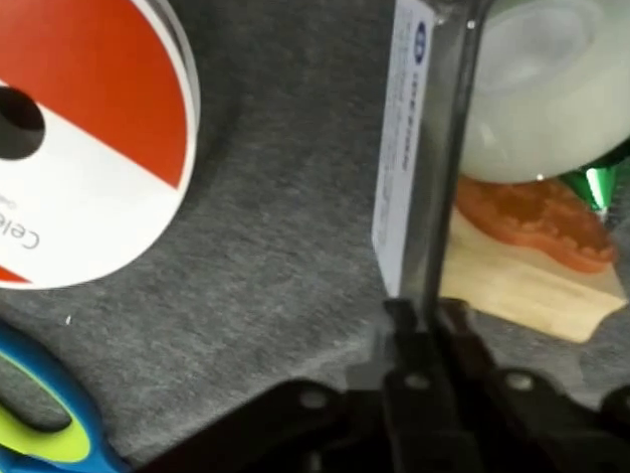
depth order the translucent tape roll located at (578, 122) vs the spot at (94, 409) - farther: The spot at (94, 409).
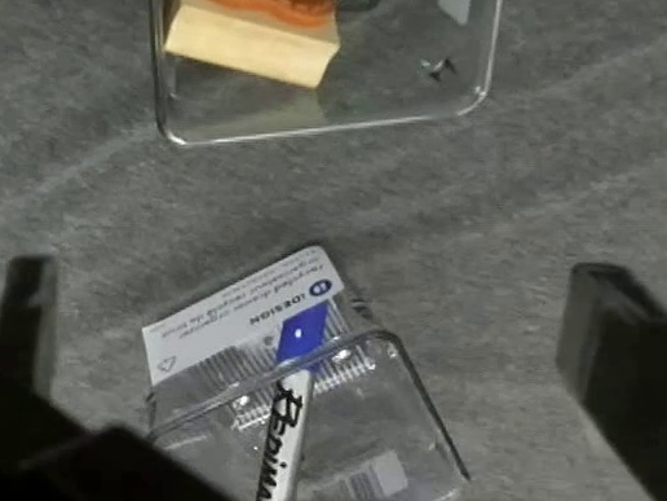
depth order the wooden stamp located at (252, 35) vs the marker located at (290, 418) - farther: The marker.
